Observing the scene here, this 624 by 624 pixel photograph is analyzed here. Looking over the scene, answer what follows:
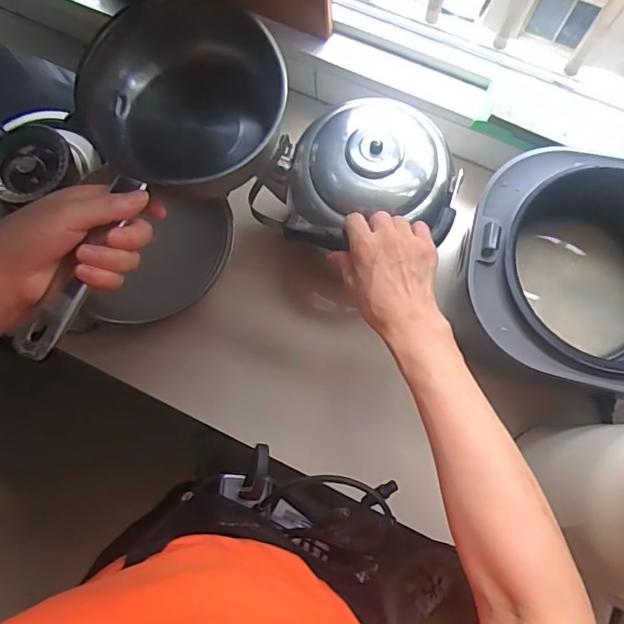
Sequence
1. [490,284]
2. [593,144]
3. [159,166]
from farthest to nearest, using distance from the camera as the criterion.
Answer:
[593,144]
[490,284]
[159,166]

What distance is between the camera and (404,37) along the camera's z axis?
0.61 m

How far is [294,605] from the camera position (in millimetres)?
307

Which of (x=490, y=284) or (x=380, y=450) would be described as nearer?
(x=490, y=284)

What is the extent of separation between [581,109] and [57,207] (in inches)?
22.15

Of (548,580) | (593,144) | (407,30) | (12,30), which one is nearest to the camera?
(548,580)

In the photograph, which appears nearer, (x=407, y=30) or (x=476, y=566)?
(x=476, y=566)

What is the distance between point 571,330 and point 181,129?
45.8 cm

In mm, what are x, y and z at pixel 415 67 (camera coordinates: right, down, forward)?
(131, -311, 613)

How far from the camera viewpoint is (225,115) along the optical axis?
0.42m

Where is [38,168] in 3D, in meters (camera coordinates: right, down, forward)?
(-0.378, -0.199, 0.671)

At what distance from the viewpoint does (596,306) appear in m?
0.56

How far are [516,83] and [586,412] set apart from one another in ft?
1.31

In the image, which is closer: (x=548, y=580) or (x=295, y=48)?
(x=548, y=580)

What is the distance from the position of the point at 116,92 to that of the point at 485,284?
37.1 centimetres

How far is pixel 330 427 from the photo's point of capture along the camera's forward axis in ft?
2.08

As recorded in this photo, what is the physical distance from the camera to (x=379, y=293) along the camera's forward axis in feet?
1.29

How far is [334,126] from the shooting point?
527 mm

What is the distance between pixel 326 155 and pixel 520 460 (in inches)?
13.59

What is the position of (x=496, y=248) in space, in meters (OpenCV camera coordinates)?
(0.178, -0.062, 0.473)

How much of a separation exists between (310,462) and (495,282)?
1.045 feet

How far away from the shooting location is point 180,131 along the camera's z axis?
413 mm

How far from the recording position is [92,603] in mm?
270
